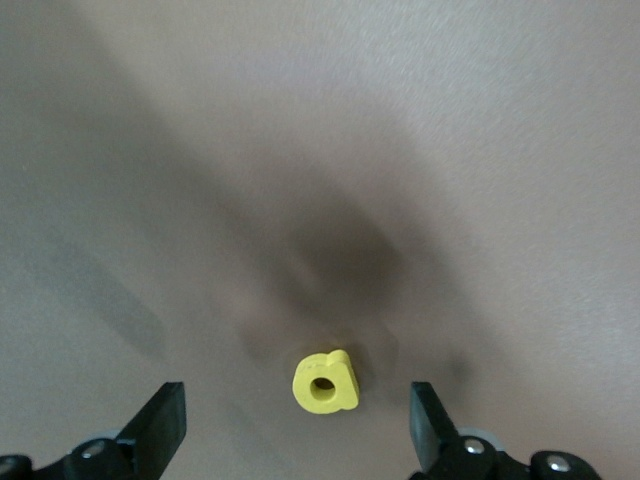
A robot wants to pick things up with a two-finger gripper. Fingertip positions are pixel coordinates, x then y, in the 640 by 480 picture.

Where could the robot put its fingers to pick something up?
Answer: [[271, 385], [382, 369]]

